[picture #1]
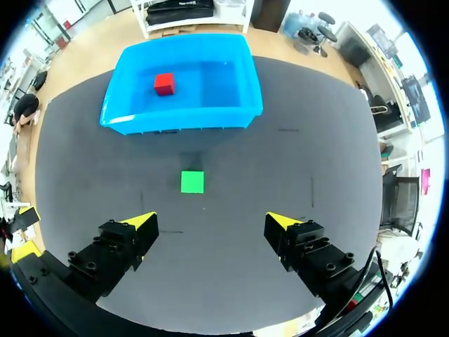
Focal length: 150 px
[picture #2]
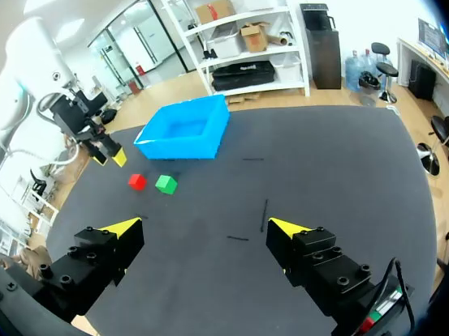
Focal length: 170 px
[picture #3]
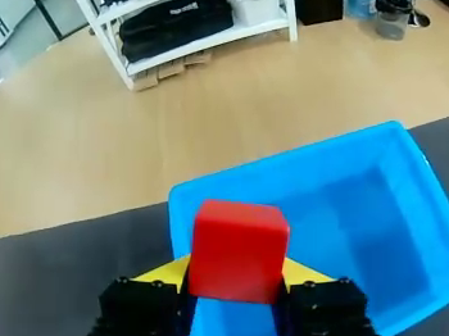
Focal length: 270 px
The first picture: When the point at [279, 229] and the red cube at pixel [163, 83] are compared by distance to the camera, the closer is the point at [279, 229].
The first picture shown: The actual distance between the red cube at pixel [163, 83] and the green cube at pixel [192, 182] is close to 0.167 meters.
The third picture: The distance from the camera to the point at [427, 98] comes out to 1.131 meters.
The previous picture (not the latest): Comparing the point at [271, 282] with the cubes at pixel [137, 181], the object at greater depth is the cubes at pixel [137, 181].
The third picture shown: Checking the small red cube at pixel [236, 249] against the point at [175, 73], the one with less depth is the small red cube at pixel [236, 249].
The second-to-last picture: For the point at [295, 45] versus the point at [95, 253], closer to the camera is the point at [95, 253].
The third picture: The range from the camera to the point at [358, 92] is 1.248 meters.
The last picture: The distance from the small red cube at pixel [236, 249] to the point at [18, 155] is 2.231 meters.
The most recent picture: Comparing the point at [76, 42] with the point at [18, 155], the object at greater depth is the point at [76, 42].
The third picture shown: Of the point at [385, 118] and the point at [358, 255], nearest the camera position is the point at [358, 255].
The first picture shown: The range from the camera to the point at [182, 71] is 0.246 meters.
